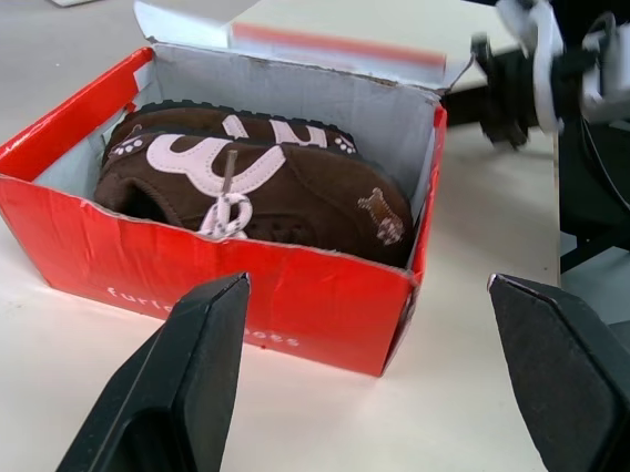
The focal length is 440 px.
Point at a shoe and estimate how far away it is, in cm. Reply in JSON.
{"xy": [293, 194], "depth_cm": 21.2}
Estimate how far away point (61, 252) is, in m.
0.21
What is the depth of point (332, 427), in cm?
19.6
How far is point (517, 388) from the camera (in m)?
0.09
